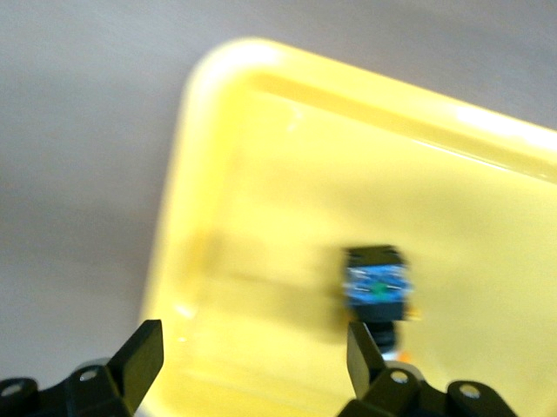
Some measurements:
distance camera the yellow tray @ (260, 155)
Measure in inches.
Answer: About 8.1in.
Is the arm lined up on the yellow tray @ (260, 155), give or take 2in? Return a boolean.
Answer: False
